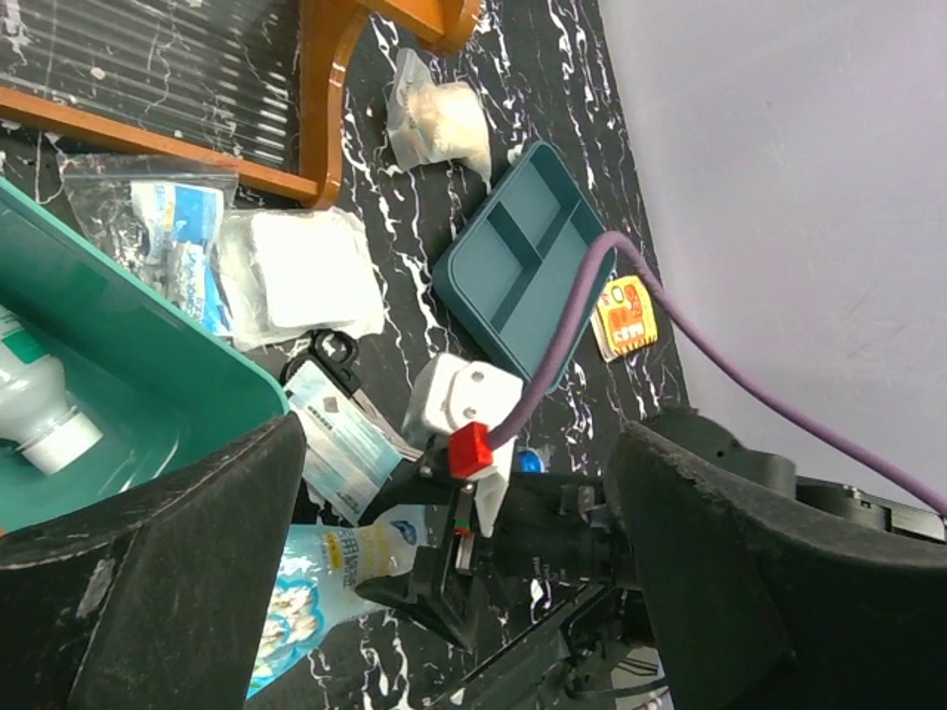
**Question:** If the white bottle stays put, does the teal tray @ (505, 277) need a nudge closer to the camera or farther from the camera to meet it?
**Answer:** closer

**Question:** To end up at the white bottle, should the teal tray @ (505, 277) be nudged left or right?
**Answer:** left

**Question:** Which way does the teal tray @ (505, 277) have to go in the picture to reach the white bottle? Up or down?
**Answer:** down

